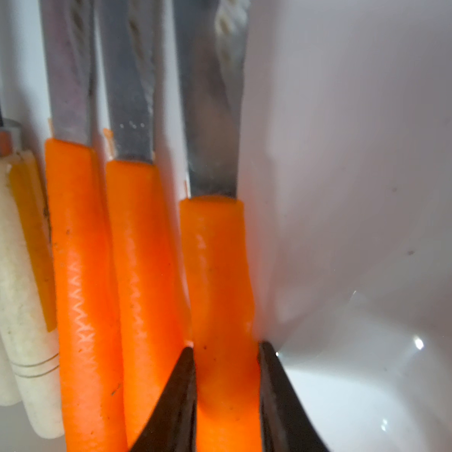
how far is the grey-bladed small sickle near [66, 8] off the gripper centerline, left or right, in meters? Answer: Left: 0.041 meters.
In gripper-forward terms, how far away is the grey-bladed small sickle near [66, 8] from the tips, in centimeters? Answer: 1.6 centimeters.
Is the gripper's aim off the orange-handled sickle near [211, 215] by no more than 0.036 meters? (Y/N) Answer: N.
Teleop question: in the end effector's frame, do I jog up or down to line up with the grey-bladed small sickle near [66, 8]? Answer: Up.
